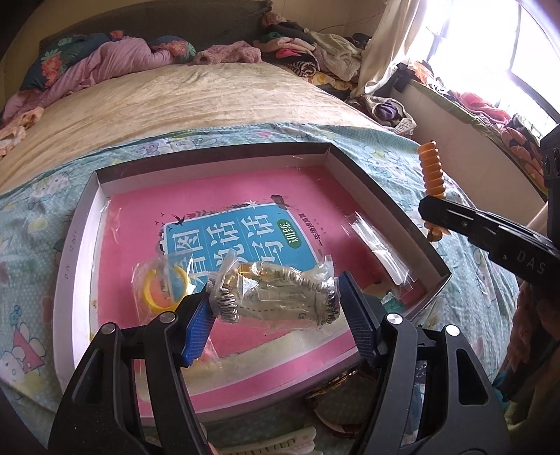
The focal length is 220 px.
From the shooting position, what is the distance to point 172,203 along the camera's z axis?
7.83 inches

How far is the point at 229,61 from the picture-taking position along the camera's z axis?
3.287 ft

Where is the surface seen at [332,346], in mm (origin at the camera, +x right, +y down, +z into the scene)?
(37, 87, 131)

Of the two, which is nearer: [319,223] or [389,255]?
[389,255]

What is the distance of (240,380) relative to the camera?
10.6cm

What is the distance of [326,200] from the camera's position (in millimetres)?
243

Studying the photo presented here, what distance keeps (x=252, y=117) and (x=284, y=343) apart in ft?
1.352

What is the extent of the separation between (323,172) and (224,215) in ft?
0.507

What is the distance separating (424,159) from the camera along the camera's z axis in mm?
127

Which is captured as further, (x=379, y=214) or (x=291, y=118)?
(x=291, y=118)

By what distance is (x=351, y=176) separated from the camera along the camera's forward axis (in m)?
0.255

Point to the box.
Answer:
(77, 224)

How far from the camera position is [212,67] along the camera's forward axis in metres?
0.830

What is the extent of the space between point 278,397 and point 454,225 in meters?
0.145

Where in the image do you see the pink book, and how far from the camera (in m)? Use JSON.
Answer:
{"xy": [245, 196], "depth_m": 0.223}

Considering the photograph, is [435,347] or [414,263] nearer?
[435,347]

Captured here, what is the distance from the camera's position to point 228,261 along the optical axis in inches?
3.91

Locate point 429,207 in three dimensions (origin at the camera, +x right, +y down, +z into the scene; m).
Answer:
(0.107, -0.011, 0.126)

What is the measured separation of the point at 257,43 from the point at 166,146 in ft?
5.751
